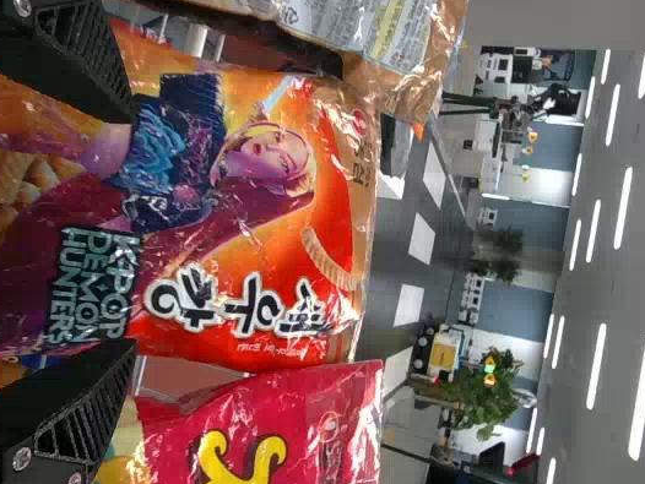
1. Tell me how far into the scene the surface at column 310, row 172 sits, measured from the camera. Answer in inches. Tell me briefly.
9.4 inches.
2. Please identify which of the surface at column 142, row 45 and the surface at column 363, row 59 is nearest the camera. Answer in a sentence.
It looks like the surface at column 142, row 45 is nearer.
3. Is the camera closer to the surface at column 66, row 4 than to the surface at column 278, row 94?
Yes.
